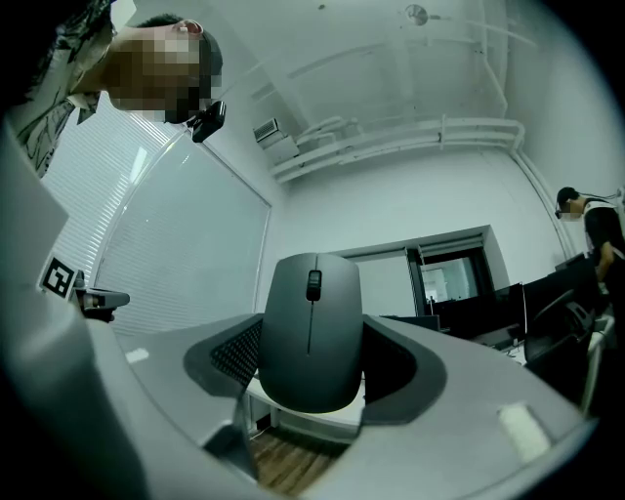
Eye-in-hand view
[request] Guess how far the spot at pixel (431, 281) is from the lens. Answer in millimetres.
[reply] ~1184 millimetres
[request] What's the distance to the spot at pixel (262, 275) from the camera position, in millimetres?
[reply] ~1379 millimetres
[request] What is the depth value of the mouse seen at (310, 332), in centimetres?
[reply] ~8.7 centimetres
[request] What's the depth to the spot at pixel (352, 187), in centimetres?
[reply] ~163.3 centimetres
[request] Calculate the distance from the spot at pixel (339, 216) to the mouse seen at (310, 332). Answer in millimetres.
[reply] ~1529 millimetres
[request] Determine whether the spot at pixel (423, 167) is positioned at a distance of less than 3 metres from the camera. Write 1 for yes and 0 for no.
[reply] 1
